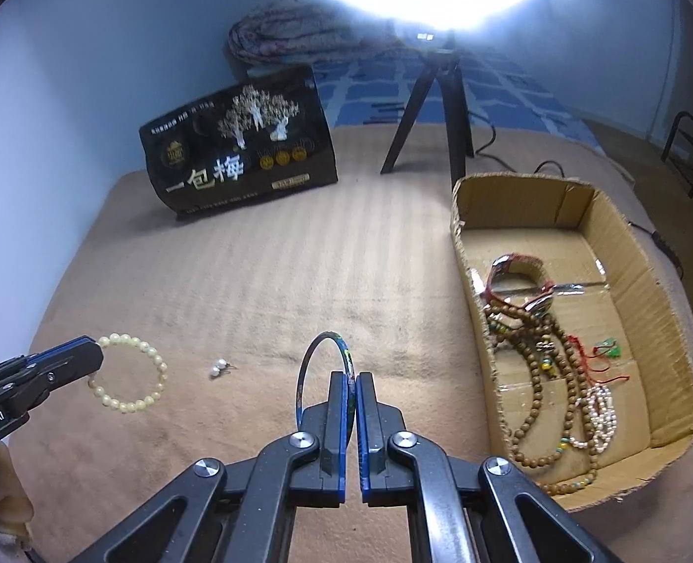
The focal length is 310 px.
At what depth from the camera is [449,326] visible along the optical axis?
23.2 cm

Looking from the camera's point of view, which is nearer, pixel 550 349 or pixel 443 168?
pixel 550 349

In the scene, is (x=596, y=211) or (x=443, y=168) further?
(x=443, y=168)

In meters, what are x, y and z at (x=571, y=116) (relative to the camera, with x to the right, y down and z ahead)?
(0.509, -0.387, 0.475)

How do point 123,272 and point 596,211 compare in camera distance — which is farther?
point 123,272

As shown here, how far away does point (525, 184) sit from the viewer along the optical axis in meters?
0.241

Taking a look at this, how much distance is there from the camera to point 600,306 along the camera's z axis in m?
0.209

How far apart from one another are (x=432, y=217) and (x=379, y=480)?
0.936 ft

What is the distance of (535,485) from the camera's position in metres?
0.052

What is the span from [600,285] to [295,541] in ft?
1.121

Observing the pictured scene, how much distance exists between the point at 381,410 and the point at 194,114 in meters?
0.371

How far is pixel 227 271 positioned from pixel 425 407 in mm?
238

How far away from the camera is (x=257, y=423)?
8.21 inches

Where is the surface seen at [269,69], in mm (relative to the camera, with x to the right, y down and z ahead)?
(-266, -749, 854)

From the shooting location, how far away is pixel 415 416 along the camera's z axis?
19.5 cm

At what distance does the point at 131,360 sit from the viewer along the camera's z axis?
26.0cm

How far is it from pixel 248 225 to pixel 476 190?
0.835ft

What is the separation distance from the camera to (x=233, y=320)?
27.0cm

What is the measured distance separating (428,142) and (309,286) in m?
0.289

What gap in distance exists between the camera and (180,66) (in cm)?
62.1

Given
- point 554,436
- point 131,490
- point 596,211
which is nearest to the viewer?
point 554,436

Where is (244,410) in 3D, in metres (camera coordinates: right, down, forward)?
(-0.081, 0.101, 0.216)

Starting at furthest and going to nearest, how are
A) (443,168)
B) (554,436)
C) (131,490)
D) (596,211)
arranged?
(443,168)
(596,211)
(131,490)
(554,436)
